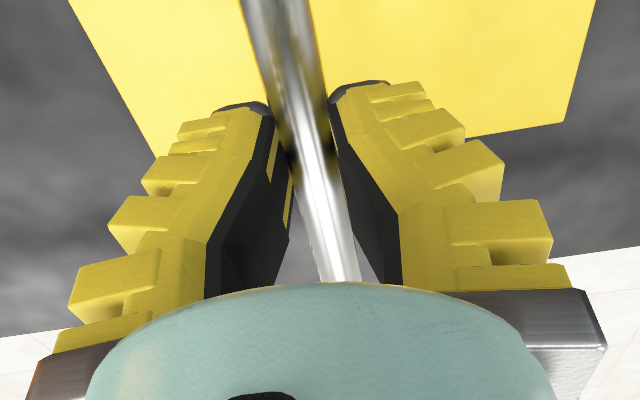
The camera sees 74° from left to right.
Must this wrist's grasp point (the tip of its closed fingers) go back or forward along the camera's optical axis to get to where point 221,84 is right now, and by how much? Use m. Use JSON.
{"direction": "forward", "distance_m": 0.085}

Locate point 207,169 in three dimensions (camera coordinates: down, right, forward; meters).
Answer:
(-0.007, -0.025, 0.095)

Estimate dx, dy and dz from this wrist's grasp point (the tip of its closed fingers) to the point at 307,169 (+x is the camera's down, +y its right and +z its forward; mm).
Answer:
(2, -1, 2)

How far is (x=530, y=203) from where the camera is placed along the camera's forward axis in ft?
0.234

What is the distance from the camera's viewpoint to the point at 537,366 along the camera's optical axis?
5.3 centimetres

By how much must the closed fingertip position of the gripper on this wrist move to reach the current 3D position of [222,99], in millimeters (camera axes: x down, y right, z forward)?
(-39, -45, 91)

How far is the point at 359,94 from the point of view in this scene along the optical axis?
0.107 m

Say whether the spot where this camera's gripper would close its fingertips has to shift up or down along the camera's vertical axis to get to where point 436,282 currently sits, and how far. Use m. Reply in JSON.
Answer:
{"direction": "down", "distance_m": 0.023}

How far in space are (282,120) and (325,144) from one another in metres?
0.014

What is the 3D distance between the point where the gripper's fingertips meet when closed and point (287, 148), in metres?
0.007

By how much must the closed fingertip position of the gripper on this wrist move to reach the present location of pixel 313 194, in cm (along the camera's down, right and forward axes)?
(0.9, 0.1, 0.9)

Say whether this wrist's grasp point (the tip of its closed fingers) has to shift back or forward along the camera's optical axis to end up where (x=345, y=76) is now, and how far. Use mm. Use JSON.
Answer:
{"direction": "forward", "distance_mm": 86}

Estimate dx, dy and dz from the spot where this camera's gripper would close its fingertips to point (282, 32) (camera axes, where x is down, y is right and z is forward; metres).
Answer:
(-0.026, -0.005, -0.026)

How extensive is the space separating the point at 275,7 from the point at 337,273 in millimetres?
95

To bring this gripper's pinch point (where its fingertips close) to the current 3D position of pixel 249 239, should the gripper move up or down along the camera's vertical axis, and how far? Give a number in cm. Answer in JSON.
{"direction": "down", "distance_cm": 1.9}

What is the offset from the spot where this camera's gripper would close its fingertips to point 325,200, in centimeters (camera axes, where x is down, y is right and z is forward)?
(1.0, 0.4, 1.1)

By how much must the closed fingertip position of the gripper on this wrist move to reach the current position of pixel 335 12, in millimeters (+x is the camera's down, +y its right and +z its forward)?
(-70, 9, 65)

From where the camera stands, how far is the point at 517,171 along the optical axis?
256 mm

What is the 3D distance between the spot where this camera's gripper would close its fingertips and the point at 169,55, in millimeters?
113
